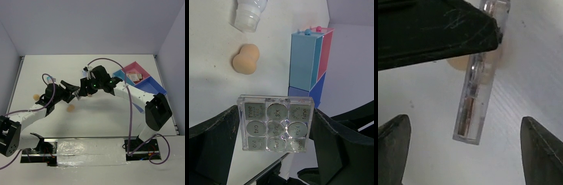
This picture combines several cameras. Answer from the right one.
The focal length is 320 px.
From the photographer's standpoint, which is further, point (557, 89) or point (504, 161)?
point (504, 161)

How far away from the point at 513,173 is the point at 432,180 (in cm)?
10.3

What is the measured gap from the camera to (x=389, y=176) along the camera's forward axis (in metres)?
0.12

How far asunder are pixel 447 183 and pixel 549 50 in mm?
182

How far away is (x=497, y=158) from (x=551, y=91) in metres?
0.09

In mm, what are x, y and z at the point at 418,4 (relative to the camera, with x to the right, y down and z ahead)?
(-20, -34, 121)

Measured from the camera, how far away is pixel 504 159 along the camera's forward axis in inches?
12.22

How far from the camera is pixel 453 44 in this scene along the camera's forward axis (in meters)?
0.12

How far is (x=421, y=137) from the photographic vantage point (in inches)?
14.39

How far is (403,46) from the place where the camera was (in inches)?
4.84

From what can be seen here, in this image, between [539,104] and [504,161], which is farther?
[504,161]

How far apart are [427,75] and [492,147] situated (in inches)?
4.17

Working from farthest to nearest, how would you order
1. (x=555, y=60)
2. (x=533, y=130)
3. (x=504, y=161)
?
(x=504, y=161), (x=555, y=60), (x=533, y=130)

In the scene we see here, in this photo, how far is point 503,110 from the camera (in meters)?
0.31

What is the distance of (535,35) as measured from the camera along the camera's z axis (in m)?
0.28

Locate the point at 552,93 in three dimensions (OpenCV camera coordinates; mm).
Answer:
(72, 1, 279)

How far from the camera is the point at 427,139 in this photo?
36.0 centimetres

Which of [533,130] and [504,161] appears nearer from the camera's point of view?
[533,130]

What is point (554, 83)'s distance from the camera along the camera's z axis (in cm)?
27.7

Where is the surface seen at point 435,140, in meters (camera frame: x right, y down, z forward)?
(-0.039, 0.052, 0.355)

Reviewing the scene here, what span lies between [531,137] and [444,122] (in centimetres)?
23.3

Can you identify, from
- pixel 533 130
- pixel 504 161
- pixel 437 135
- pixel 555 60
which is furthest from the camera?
pixel 437 135

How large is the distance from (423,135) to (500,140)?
0.318ft
